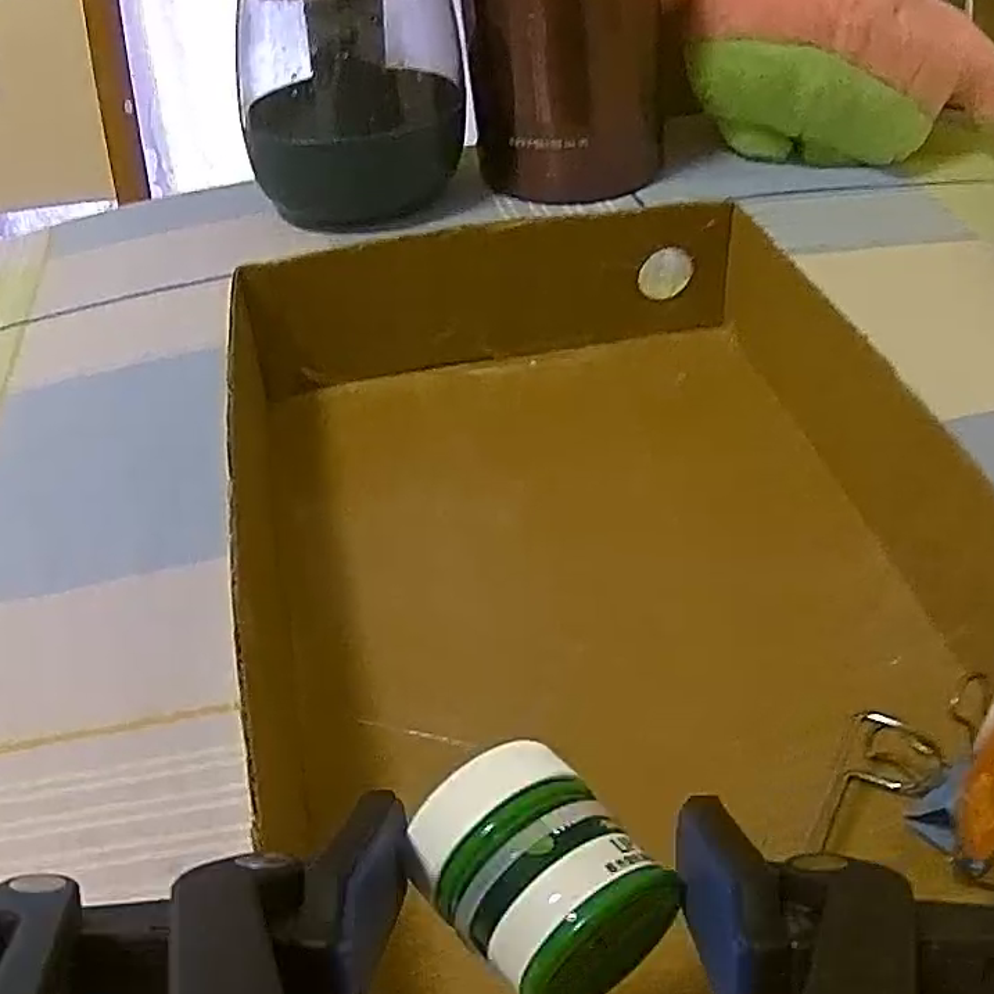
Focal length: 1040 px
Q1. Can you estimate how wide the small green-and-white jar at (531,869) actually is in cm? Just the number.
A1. 2.7

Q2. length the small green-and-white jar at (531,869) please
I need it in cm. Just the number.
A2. 3.8

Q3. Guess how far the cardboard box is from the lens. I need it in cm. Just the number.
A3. 36.3

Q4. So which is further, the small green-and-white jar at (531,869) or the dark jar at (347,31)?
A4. dark jar

